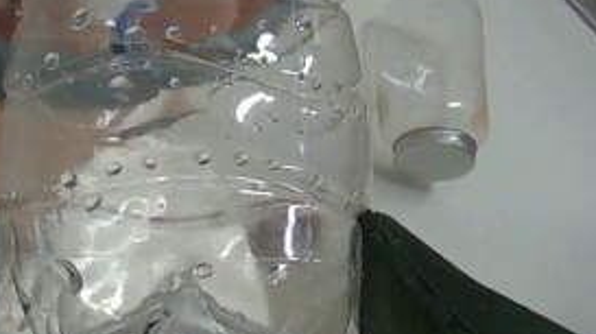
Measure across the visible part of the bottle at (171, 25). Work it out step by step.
Real span: about 5.6 cm
Opposite edges: (18, 25), (350, 27)
Apparent span = sqrt((350 - 18)^2 + (27 - 25)^2) = 332 px
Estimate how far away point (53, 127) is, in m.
0.132
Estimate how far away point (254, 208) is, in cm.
12.8
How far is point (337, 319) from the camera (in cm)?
13.3
